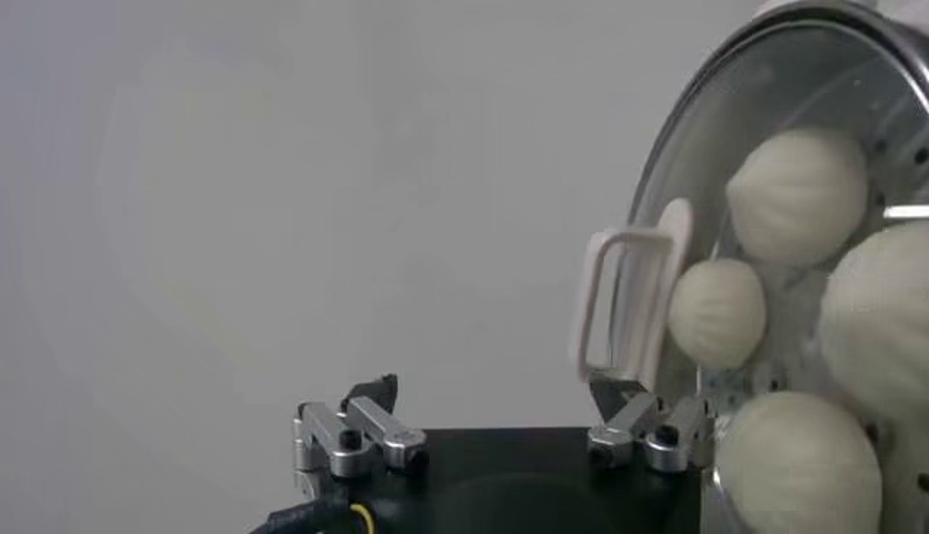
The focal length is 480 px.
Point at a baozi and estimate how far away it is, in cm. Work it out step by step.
Position in the image: (799, 186)
Endpoints: (796, 129), (796, 266)
Size in pixels = 266 - 129 = 137 px
Physical size: about 7.2 cm
Distance from the camera = focal length * physical size / size in pixels = 480 * 7.2 / 137 = 25.2 cm
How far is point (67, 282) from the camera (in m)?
0.57
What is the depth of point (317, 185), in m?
0.56
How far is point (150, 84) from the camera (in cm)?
55.5
